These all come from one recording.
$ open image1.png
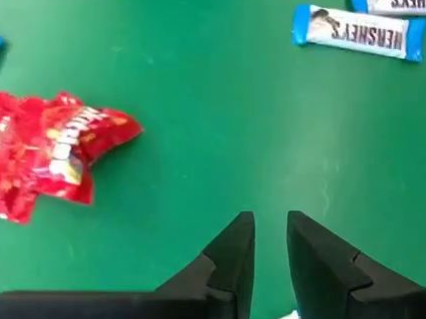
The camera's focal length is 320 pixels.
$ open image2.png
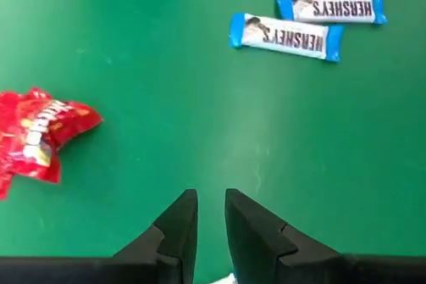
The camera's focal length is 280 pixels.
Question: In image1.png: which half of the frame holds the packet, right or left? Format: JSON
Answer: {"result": "right"}

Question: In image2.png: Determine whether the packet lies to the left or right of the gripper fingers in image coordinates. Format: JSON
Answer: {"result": "right"}

